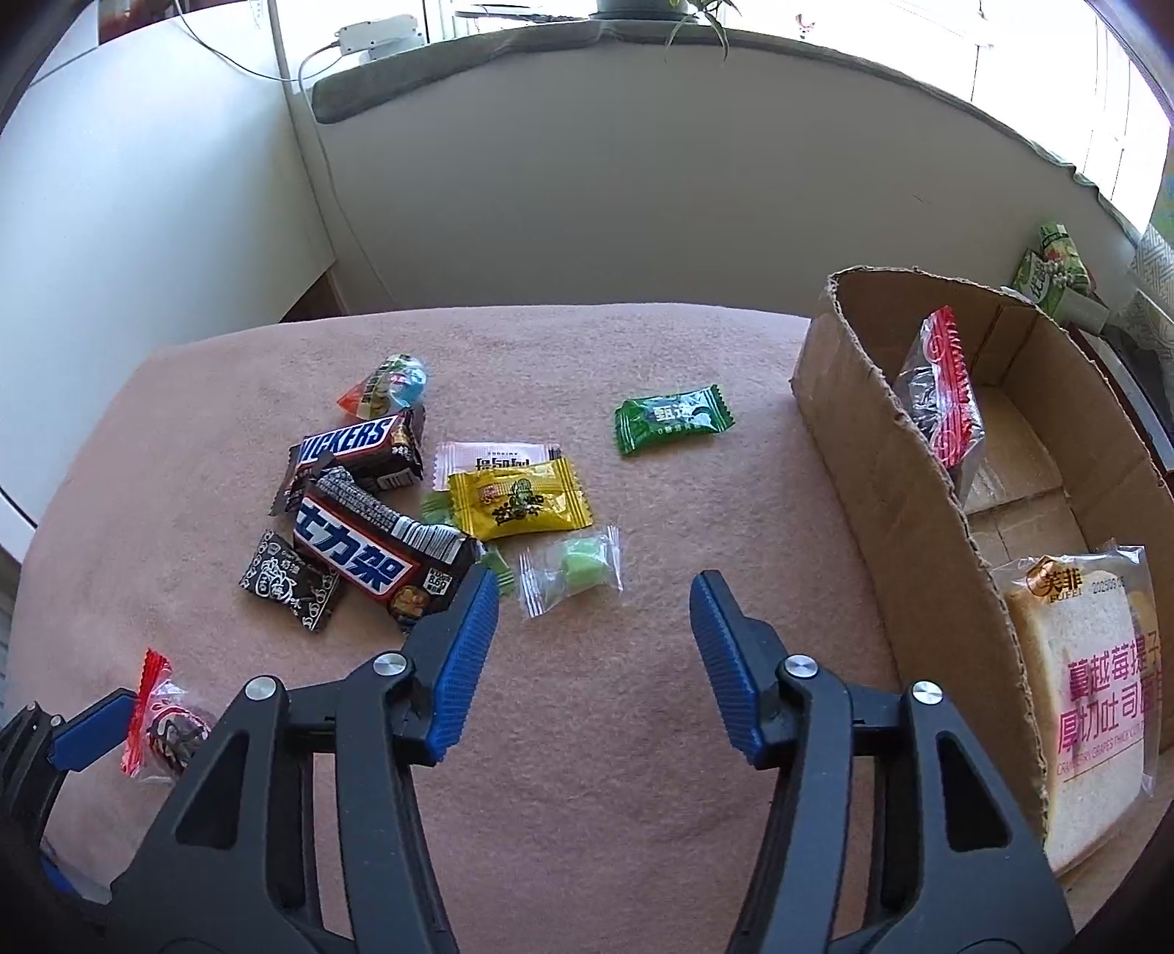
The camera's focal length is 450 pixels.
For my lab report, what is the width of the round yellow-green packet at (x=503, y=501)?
~0.023 meters
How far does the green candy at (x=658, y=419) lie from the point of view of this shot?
~0.176 meters
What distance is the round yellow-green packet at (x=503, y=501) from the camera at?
~0.151 meters
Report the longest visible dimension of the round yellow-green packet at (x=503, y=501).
~0.047 meters
